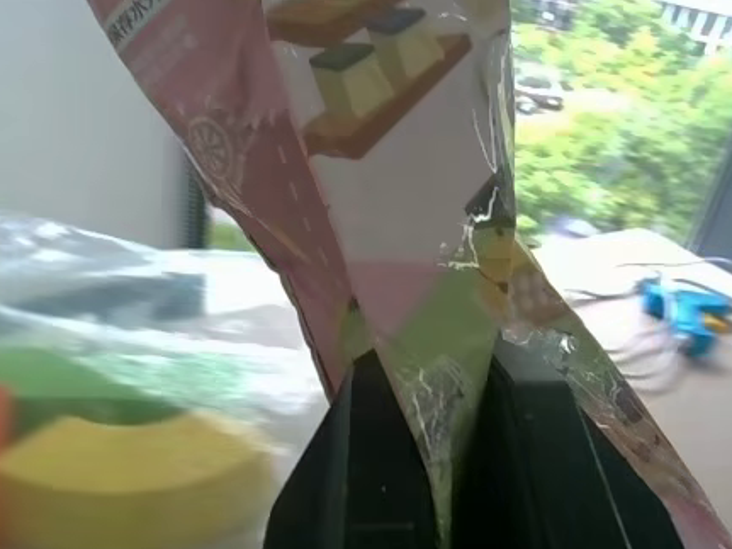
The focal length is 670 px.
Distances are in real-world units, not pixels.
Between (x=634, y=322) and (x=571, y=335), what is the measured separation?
0.555 meters

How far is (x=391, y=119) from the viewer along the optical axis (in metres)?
0.086

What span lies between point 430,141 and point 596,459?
0.145ft

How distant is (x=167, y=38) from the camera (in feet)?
0.349

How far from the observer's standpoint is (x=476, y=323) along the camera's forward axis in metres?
0.076

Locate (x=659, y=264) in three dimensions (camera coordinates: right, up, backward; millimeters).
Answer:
(329, 11, -745)

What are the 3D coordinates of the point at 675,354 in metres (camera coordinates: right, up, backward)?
(0.265, -0.068, -0.563)

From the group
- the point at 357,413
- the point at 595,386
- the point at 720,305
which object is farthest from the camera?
the point at 720,305

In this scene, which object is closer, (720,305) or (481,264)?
(481,264)

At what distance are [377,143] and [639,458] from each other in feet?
0.194

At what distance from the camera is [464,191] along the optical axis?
85 millimetres

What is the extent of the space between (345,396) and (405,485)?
13mm

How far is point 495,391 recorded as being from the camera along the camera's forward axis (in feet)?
0.231

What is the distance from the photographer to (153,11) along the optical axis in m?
0.107

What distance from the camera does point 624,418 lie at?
0.332 feet

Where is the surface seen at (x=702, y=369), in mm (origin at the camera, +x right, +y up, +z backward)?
(282, -80, -549)

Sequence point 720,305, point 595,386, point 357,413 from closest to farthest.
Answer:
point 357,413 < point 595,386 < point 720,305

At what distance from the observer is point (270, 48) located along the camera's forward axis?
9.5 cm

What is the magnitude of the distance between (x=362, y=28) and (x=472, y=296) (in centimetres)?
3.9

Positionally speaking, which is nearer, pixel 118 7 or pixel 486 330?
pixel 486 330

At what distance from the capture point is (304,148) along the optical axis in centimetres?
8.6

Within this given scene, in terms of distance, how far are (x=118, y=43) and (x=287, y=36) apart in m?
0.036

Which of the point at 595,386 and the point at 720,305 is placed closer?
the point at 595,386
